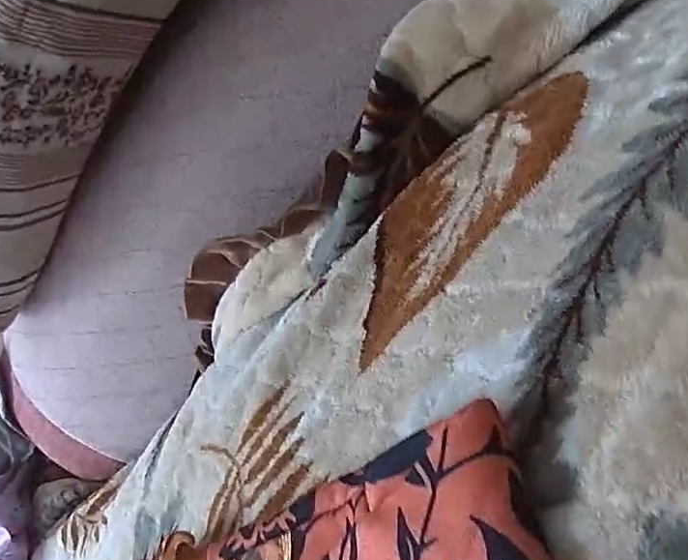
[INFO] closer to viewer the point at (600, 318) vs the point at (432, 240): The point at (600, 318)
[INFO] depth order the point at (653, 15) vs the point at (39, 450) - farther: The point at (39, 450)
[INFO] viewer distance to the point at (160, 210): 427 millimeters
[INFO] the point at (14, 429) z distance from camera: 595 millimeters
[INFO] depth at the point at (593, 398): 158 millimeters
